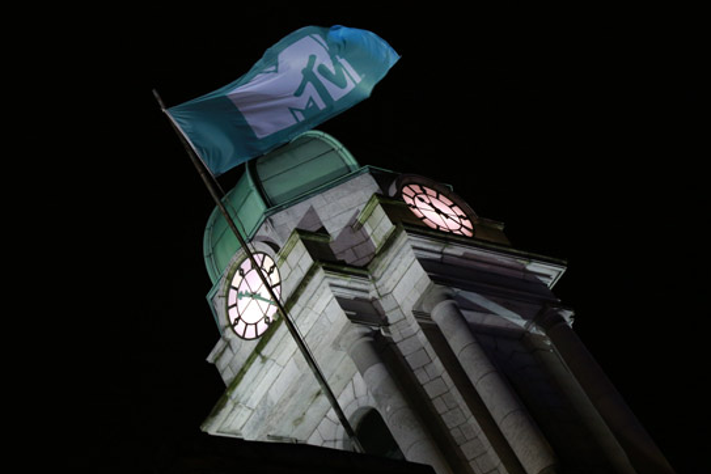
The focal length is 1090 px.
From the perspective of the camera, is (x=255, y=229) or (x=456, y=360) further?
(x=255, y=229)

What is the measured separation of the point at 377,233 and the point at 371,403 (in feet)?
15.8

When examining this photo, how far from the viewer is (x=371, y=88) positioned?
27474 mm

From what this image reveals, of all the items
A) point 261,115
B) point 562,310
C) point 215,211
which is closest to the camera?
point 261,115

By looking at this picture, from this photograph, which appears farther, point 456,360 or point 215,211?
point 215,211

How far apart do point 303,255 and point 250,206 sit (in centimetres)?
432

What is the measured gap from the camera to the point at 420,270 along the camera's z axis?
28.5 meters

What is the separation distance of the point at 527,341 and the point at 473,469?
236 inches

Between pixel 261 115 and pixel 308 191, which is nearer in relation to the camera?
pixel 261 115

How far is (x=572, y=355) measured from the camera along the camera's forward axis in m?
29.0

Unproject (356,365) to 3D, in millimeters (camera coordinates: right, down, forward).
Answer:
(34, 3252, 27501)

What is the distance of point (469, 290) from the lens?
94.5 ft

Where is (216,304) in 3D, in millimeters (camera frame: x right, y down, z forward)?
(-4244, 2063, 33537)

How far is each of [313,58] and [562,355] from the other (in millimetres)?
10374

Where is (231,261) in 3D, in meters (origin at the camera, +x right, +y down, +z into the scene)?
(-3.75, 0.73, 33.08)

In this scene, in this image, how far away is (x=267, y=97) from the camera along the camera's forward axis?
2593cm

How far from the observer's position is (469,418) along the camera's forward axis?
25311 mm

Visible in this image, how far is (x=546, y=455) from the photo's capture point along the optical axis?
23.8m

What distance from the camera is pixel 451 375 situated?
1026 inches

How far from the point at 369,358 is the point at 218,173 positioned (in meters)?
6.02

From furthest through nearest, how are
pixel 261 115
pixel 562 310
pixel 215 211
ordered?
1. pixel 215 211
2. pixel 562 310
3. pixel 261 115

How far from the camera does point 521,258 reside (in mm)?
31095

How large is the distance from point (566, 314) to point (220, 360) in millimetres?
10409
